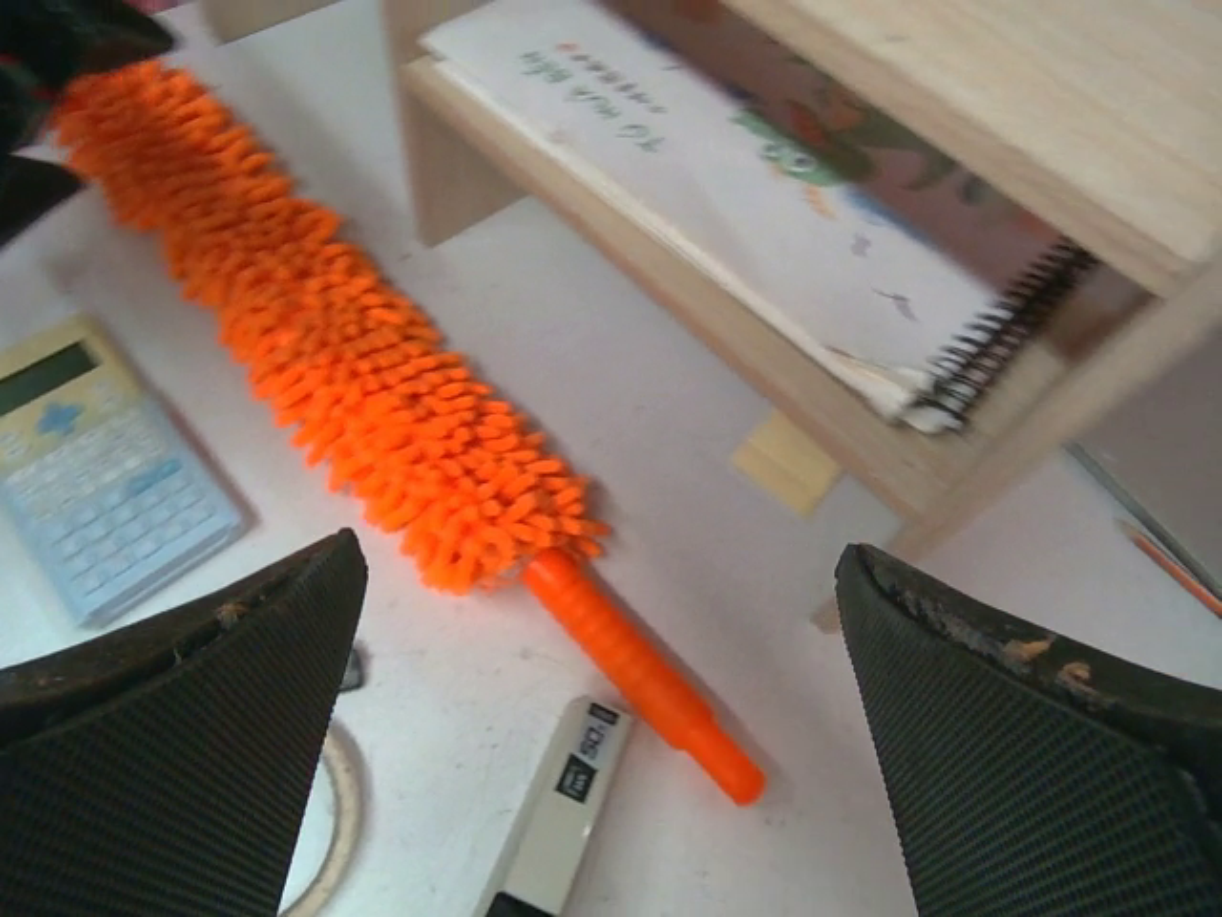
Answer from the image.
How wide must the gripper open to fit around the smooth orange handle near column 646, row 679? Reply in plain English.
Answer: The smooth orange handle near column 646, row 679 is roughly 2.3 centimetres across.
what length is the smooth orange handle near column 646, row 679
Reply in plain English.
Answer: The overall length of the smooth orange handle near column 646, row 679 works out to 14.0 centimetres.
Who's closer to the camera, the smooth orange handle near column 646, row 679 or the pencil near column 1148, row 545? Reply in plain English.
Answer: Looking at the smooth orange handle near column 646, row 679 and the pencil near column 1148, row 545, what sits nearer the lens is the smooth orange handle.
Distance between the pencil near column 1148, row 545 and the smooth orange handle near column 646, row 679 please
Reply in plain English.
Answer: The segment joining the pencil near column 1148, row 545 and the smooth orange handle near column 646, row 679 has a length of 29.4 centimetres.
